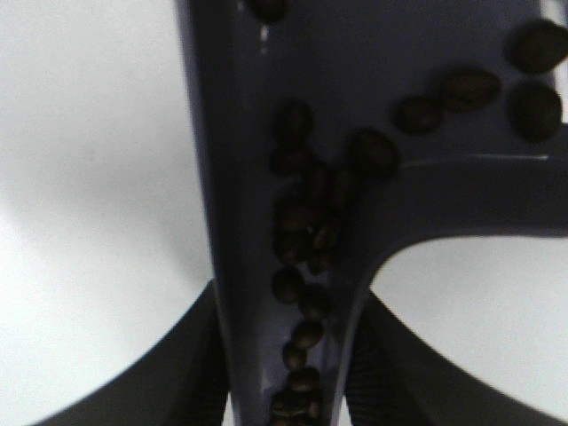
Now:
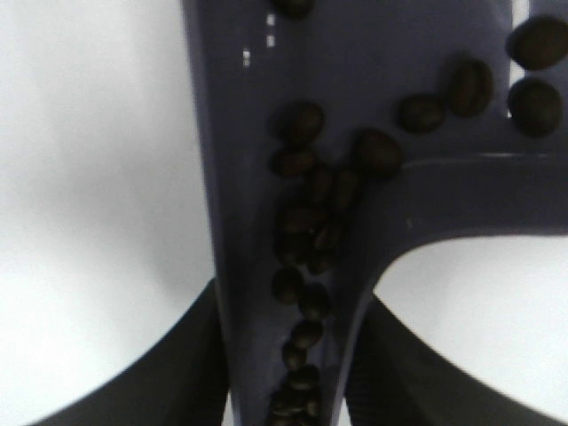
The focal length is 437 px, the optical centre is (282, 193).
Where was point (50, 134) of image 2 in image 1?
out of view
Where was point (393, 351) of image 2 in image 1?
on the gripper
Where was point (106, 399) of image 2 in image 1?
on the gripper
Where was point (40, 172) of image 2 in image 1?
out of view
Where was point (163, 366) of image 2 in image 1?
on the gripper
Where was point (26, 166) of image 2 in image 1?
out of view
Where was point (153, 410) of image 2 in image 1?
on the gripper
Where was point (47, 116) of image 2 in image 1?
out of view
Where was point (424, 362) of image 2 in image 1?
on the gripper
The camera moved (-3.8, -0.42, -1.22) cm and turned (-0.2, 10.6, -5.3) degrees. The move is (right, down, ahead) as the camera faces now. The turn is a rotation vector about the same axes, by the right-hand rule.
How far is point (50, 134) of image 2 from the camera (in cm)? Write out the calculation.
In image 1: out of view, so can't triangulate
Estimated depth ≈ 9.6 cm
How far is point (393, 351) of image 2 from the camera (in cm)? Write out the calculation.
In image 1: it moves with the camera, so can't triangulate
Estimated depth ≈ 8.1 cm
